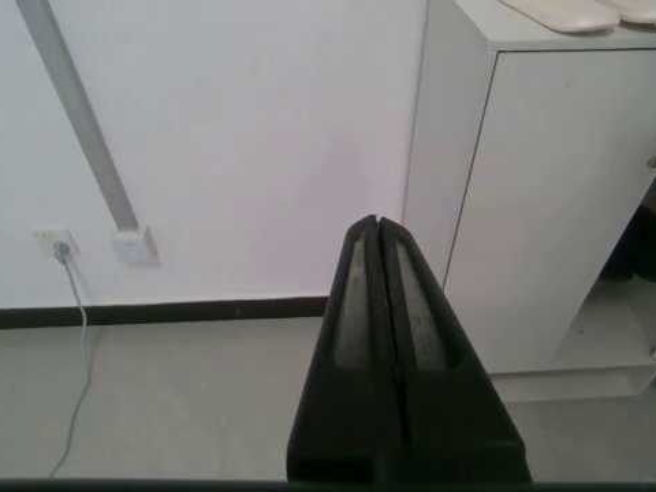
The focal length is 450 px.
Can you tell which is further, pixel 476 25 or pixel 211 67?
pixel 211 67

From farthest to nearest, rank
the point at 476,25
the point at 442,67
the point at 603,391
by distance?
the point at 603,391 → the point at 442,67 → the point at 476,25

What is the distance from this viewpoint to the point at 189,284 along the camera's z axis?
816mm

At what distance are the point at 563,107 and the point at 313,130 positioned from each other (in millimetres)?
339

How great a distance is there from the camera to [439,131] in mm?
498

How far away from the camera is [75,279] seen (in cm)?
79.6

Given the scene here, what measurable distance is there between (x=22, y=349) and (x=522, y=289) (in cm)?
87.6

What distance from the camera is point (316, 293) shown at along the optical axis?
33.41 inches

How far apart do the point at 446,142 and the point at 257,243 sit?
0.39 m

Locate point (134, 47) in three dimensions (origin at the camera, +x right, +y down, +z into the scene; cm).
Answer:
(-23.7, -24.4, 55.5)

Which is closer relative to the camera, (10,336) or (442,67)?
(442,67)

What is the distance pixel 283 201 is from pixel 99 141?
269 millimetres

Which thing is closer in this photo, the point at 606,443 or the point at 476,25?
the point at 476,25

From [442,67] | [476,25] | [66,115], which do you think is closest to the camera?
[476,25]

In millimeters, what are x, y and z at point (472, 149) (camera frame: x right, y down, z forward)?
(132, -88, 406)

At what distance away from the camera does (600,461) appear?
0.70 metres

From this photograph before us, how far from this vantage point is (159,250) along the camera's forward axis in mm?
758

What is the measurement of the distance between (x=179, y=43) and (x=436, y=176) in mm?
354

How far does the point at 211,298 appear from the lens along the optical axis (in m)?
0.84

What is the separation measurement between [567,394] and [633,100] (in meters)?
0.58

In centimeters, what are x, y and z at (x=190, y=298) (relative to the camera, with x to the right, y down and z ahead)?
(-25.7, 9.9, 84.1)

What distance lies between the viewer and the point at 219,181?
0.68 metres

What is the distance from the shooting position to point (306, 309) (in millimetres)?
870
